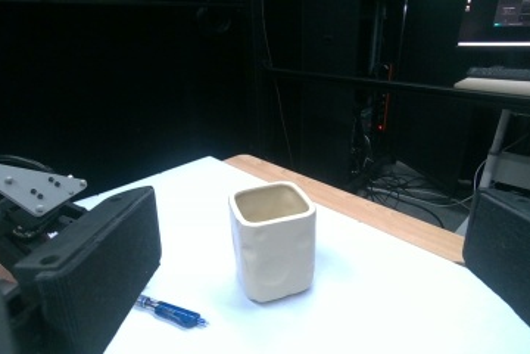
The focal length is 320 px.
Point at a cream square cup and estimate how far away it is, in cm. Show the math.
Position in the image: (271, 208)
Endpoints: (268, 184), (284, 295)
Size in pixels = √((284 - 268)² + (295 - 184)²) = 112 px
Physical size ≈ 12.4 cm
Distance from the camera = focal length · physical size / size in pixels = 320 · 12.4 / 112 = 35.4 cm
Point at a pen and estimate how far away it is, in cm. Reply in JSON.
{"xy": [187, 319], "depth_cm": 33.0}
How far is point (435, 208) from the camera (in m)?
1.755
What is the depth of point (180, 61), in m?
1.325
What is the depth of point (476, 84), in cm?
112.6
